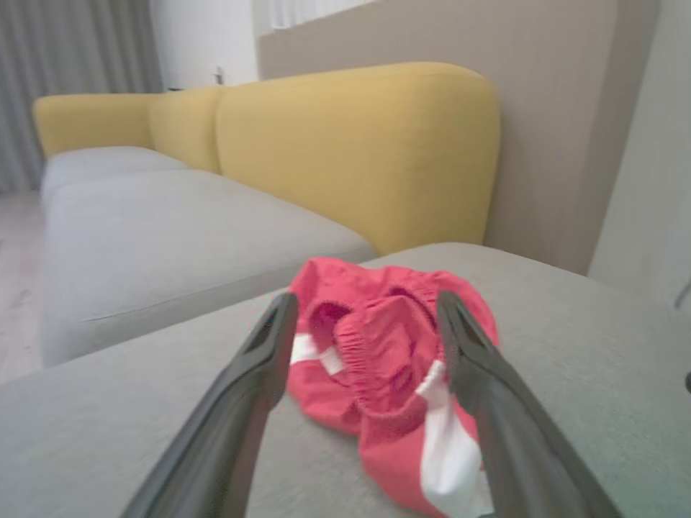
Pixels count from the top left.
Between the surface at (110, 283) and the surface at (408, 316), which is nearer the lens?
surface at (408, 316)
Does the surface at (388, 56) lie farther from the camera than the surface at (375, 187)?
Yes.
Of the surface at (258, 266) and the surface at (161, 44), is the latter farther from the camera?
Yes.
